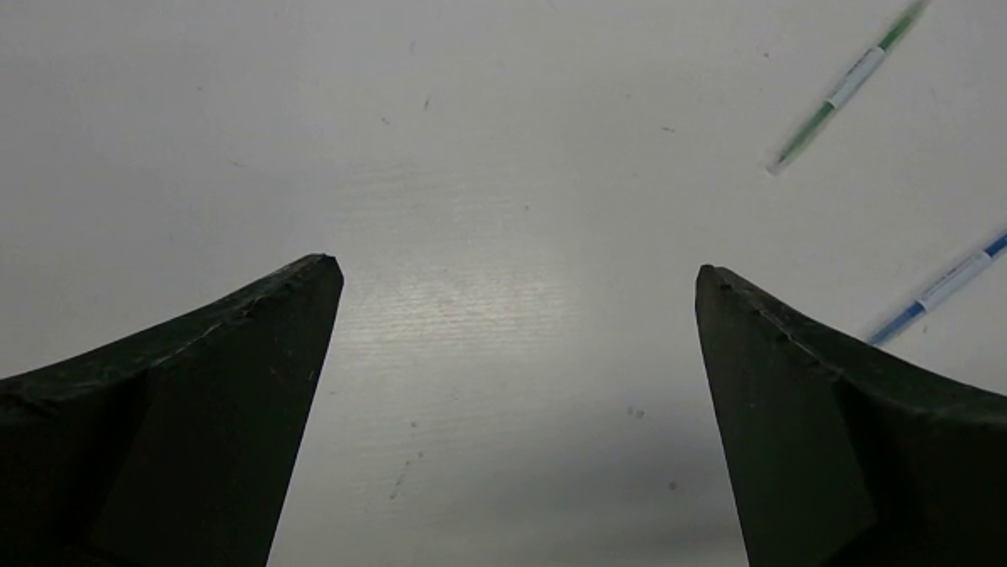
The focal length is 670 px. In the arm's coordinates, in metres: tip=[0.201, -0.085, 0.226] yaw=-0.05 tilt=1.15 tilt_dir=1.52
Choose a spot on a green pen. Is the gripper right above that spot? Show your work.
Green pen: at (867, 64)
Going straight down, the gripper lands at: (530, 339)
Gap right in the image ≈ 0.197 m
Gap up in the image ≈ 0.157 m
Image right, in the arm's axes = (cos(yaw), sin(yaw)) = (cos(-0.05), sin(-0.05)) = (0.999, -0.050)
Image up, in the arm's axes = (-sin(yaw), cos(yaw)) = (0.050, 0.999)
Move = gap right × image right + gap up × image up = 0.197 × (0.999, -0.050) + 0.157 × (0.050, 0.999) = (0.205, 0.147) m
New position = tip + move = (0.201, -0.085) + (0.205, 0.147) = (0.406, 0.062) m
Length of the move = √(0.205² + 0.147²) = 0.252 m
Lined up (within 0.02 m)? 0.252 ≥ 0.02, so no
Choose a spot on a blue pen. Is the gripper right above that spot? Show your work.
Blue pen: at (980, 259)
Going straight down, the gripper lands at: (530, 339)
Gap right in the image ≈ 0.249 m
Gap up in the image ≈ 0.044 m
Image right, in the arm's axes = (cos(yaw), sin(yaw)) = (cos(-0.05), sin(-0.05)) = (0.999, -0.050)
Image up, in the arm's axes = (-sin(yaw), cos(yaw)) = (0.050, 0.999)
Move = gap right × image right + gap up × image up = 0.249 × (0.999, -0.050) + 0.044 × (0.050, 0.999) = (0.251, 0.032) m
New position = tip + move = (0.201, -0.085) + (0.251, 0.032) = (0.452, -0.053) m
Length of the move = √(0.251² + 0.032²) = 0.253 m
Lined up (within 0.02 m)? 0.253 ≥ 0.02, so no
